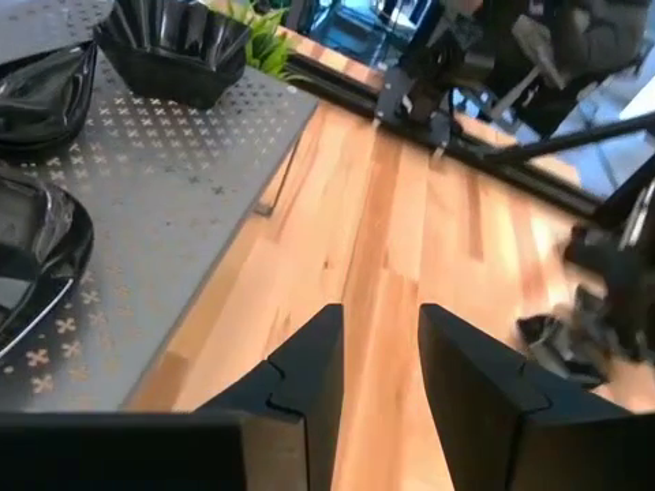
Prompt: What's the depth of the surface at (x=77, y=251) in this frame?
Response: approx. 17.8 cm

Prompt: In this photo, does the surface at (x=281, y=120) lie less than 20 cm from the point the shot was taken from? Answer yes or no.
Response: no

Prompt: distance camera the surface at (x=236, y=52)
Response: approx. 31.6 cm

